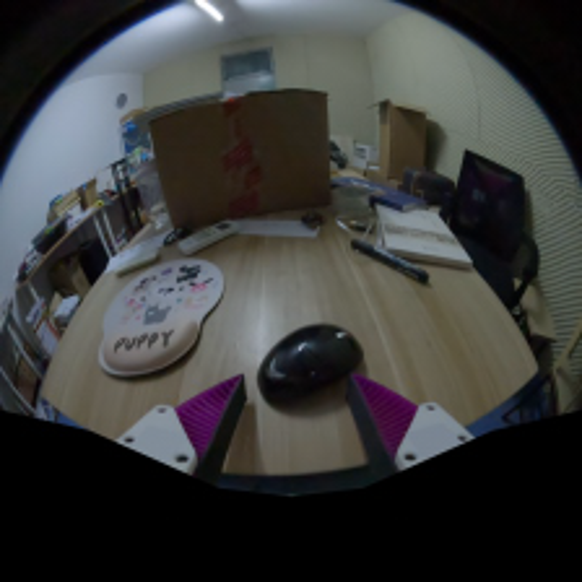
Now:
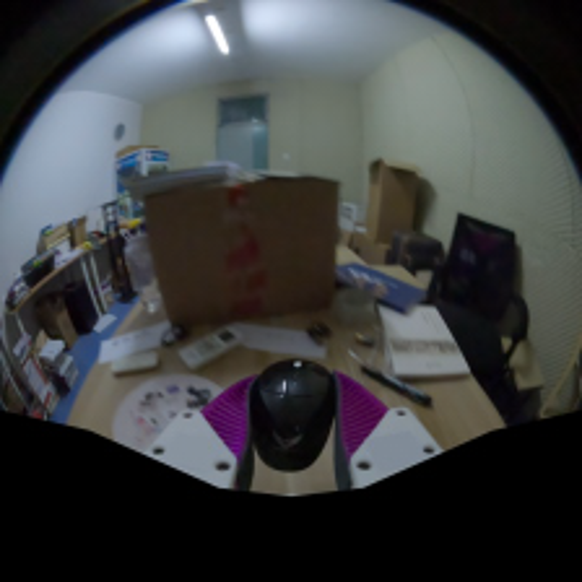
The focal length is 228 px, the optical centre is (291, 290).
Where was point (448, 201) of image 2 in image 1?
[457, 143]
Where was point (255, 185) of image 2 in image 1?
[246, 98]
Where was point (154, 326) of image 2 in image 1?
[159, 234]
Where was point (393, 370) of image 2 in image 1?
[385, 245]
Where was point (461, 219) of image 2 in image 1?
[468, 155]
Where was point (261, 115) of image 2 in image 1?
[266, 67]
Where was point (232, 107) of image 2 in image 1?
[235, 63]
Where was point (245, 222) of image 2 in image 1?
[239, 126]
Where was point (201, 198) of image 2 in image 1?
[200, 113]
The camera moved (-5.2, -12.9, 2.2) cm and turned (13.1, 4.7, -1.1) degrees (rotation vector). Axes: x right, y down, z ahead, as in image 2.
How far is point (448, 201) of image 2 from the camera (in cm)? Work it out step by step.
Same point in image 1: (457, 143)
Lens distortion: too large to triangulate
Depth by eye ≈ 150.7 cm
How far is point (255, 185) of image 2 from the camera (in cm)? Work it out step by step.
Same point in image 1: (246, 98)
Lens distortion: too large to triangulate
Depth by eye ≈ 40.7 cm
